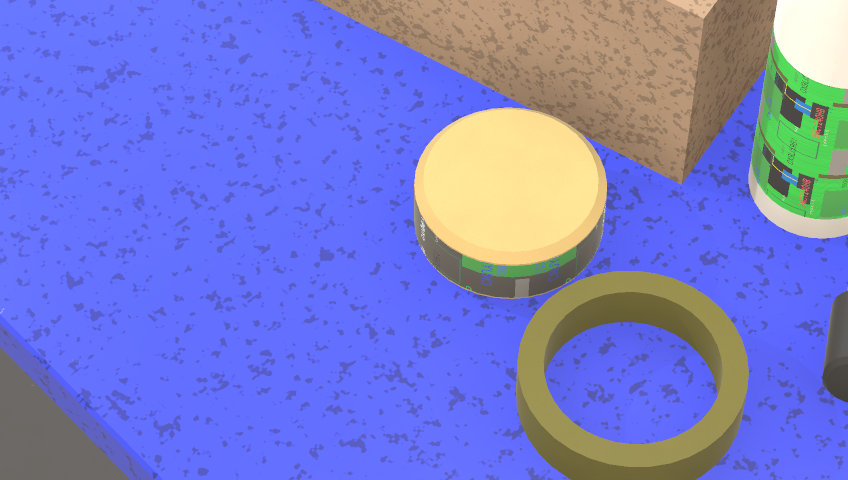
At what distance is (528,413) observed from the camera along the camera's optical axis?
1.206 meters

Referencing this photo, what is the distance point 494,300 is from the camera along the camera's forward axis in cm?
126.1

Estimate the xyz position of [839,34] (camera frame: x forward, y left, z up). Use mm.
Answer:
(1170, -170, 84)

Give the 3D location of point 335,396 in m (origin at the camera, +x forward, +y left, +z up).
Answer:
(1.233, 0.038, -0.068)

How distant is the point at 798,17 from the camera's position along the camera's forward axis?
1.179 m

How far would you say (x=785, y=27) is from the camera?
46.71 inches

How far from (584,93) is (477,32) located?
0.057 m

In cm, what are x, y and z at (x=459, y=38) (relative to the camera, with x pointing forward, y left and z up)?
(131.1, -1.6, 9.2)

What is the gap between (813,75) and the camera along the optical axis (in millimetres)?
1190

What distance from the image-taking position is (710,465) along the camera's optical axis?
1210 millimetres

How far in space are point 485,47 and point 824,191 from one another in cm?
17.0

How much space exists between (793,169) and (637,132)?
79 mm

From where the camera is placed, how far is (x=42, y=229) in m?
1.282

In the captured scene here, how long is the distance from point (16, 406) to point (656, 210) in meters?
0.865

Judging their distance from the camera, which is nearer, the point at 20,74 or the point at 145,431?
the point at 145,431

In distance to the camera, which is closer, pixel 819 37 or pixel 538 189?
pixel 819 37

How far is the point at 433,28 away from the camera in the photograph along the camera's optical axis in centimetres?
131.7

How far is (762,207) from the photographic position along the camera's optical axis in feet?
4.216

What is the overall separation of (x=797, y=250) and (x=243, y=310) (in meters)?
0.248

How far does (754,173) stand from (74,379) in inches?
12.43

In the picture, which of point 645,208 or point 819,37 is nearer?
point 819,37
